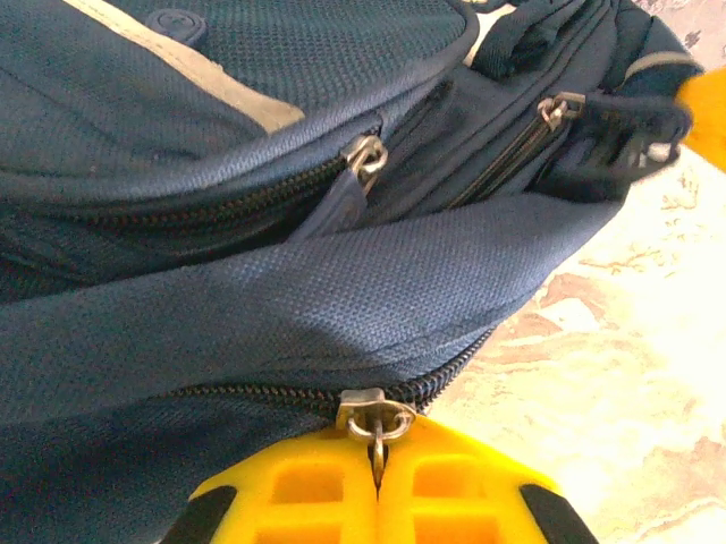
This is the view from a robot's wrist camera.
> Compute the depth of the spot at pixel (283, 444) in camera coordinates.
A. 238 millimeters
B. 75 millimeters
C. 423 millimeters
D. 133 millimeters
B.
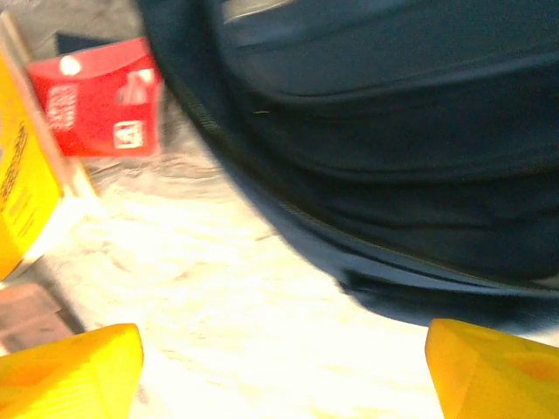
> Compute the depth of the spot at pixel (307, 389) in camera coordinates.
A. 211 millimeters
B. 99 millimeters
A.
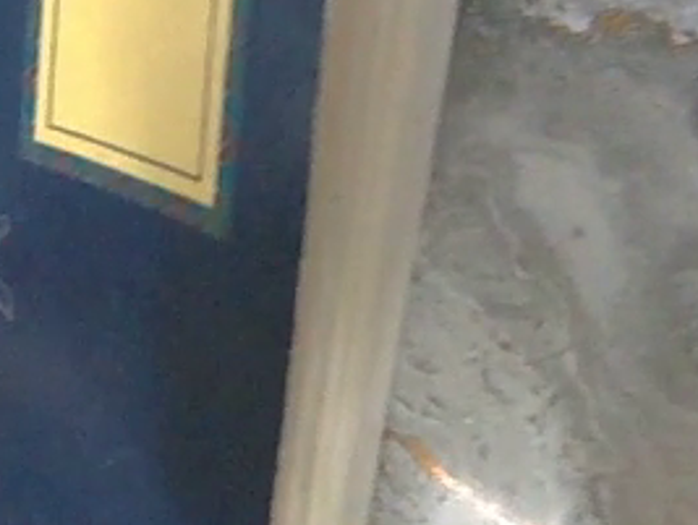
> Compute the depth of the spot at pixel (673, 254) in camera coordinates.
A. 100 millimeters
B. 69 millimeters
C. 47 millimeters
A.
